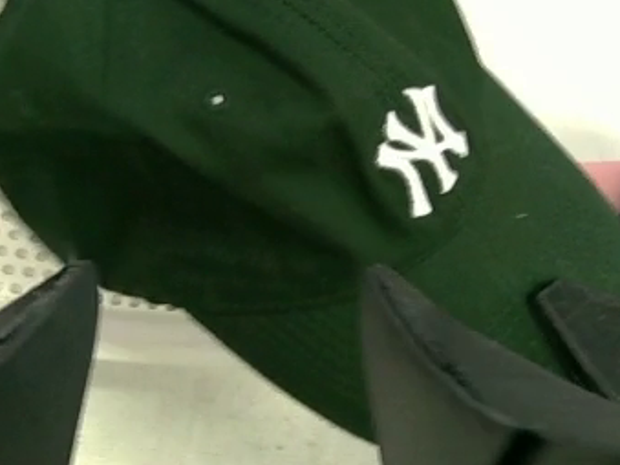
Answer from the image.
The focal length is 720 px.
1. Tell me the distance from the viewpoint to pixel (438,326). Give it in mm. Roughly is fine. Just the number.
110
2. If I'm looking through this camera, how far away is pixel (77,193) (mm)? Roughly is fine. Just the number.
223
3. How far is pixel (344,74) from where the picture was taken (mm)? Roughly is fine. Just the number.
201
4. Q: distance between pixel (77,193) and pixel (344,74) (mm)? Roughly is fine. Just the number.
92
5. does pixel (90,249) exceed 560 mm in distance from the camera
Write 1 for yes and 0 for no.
0
